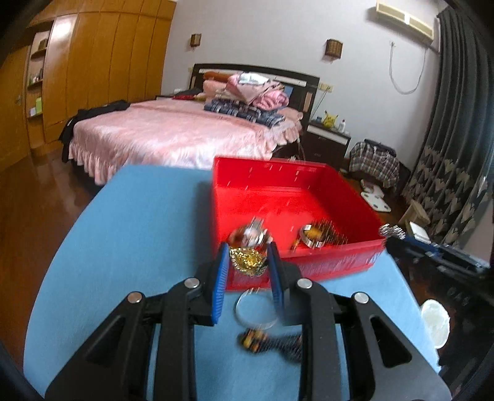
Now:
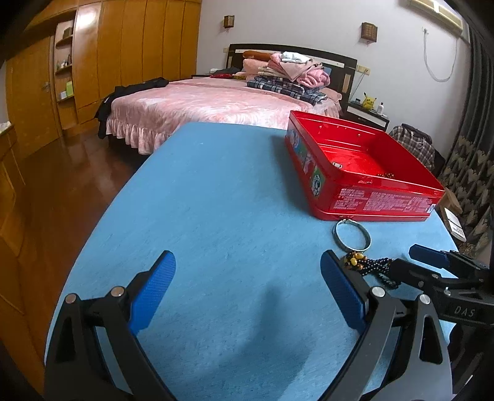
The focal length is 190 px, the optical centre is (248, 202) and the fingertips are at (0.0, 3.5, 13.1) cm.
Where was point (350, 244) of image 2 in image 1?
[253, 318]
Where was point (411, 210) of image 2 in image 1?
[344, 268]
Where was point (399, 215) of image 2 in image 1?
[328, 276]
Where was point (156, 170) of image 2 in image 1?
[89, 222]
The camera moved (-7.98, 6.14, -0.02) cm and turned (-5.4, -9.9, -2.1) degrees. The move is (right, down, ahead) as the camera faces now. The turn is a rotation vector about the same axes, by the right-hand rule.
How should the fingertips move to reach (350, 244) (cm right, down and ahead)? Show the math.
Match in image 1: (253, 318)
Lens distortion: too large to triangulate
Estimated depth ≈ 18.5 cm
Right of the camera ≈ 11.3 cm
Down from the camera ≈ 4.6 cm
From the fingertips = (right, down, depth) − fingertips = (11.3, 4.6, 18.5) − (0.0, 3.5, 13.1) = (11.3, 1.1, 5.4) cm
Would closing now pinch that exact spot? no
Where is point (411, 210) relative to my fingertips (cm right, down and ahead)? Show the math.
Match in image 1: (344, 268)
Lens distortion: too large to triangulate
Estimated depth ≈ 20.0 cm
Right of the camera ≈ 23.7 cm
Down from the camera ≈ 1.2 cm
From the fingertips = (right, down, depth) − fingertips = (23.7, 1.2, 20.0) − (0.0, 3.5, 13.1) = (23.7, -2.3, 6.9) cm
Would closing now pinch that exact spot? no
